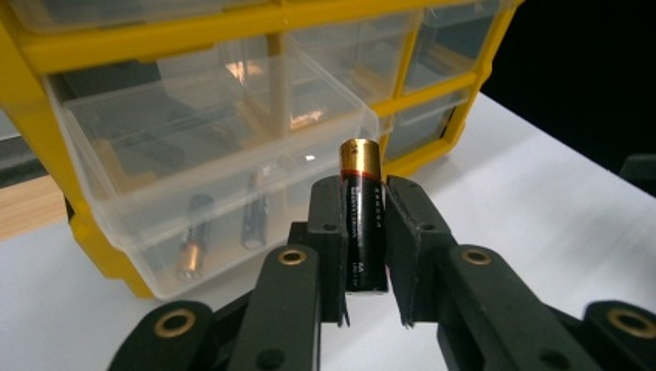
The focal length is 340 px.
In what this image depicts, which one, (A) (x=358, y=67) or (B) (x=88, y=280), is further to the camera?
(B) (x=88, y=280)

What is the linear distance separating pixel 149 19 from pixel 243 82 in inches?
2.37

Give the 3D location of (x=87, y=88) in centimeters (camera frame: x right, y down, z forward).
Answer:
(-12.1, -4.9, 16.7)

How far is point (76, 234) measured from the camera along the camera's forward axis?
196mm

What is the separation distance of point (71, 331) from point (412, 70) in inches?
13.81

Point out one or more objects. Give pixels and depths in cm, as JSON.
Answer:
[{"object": "upright battery", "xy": [361, 215], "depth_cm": 9.7}]

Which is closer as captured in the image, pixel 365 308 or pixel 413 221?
pixel 413 221

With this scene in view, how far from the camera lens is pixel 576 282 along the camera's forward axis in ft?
1.106

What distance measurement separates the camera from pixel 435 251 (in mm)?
74

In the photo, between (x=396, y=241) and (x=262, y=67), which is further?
(x=262, y=67)

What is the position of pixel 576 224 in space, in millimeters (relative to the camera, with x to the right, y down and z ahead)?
(289, 46, 389)

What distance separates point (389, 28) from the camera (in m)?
0.238

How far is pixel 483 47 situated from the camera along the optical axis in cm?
34.4

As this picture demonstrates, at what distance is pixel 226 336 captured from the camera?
64 millimetres

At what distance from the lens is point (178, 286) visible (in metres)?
0.167

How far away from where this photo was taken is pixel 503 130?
50.4cm

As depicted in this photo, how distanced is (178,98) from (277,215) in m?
0.083

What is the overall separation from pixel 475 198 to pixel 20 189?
1.694ft
